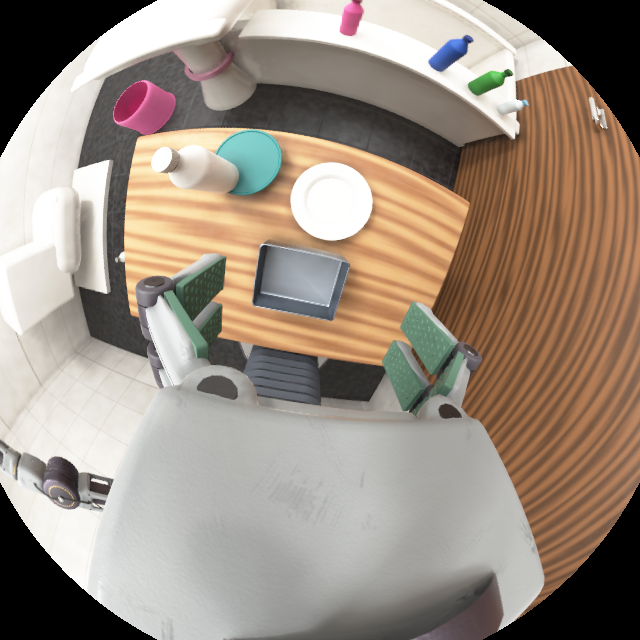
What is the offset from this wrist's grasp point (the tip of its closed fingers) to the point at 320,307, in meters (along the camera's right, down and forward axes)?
(0.005, -0.031, 0.442)

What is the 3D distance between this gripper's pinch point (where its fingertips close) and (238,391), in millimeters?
93

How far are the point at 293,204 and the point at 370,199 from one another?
0.18m

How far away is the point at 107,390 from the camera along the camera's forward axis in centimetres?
112.3

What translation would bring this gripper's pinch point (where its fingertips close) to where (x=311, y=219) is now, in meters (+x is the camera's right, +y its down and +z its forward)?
(-0.016, -0.231, 0.337)

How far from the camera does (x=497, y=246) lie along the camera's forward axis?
750 millimetres

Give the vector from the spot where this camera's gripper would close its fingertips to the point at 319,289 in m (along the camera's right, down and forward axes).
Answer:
(0.002, -0.077, 0.433)

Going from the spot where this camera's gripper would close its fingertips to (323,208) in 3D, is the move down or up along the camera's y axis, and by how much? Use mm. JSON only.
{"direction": "up", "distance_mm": 259}

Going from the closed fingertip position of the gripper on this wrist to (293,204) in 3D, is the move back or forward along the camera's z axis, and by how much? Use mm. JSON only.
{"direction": "forward", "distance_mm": 314}

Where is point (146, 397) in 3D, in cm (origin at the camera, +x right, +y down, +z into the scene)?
(-140.5, 62.8, 127.6)

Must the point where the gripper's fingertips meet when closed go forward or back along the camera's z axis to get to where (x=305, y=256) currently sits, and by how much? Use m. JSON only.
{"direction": "forward", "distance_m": 0.389}

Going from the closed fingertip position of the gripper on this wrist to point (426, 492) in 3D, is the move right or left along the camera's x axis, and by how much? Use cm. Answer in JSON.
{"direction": "right", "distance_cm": 2.1}

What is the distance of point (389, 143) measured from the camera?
0.96m

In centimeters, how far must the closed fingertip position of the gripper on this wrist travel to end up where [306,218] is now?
40.7

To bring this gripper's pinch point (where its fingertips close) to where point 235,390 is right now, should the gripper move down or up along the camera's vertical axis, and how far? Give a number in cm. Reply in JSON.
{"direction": "down", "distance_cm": 1.6}

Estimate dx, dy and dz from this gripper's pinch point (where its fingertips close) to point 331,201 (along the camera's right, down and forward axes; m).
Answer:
(0.030, -0.275, 0.326)

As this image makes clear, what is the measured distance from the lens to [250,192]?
403mm

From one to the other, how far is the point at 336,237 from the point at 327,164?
0.18 metres

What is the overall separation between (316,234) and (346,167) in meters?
0.18

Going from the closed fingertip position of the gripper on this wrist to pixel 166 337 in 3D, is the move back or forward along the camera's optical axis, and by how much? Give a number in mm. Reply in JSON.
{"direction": "back", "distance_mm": 79}
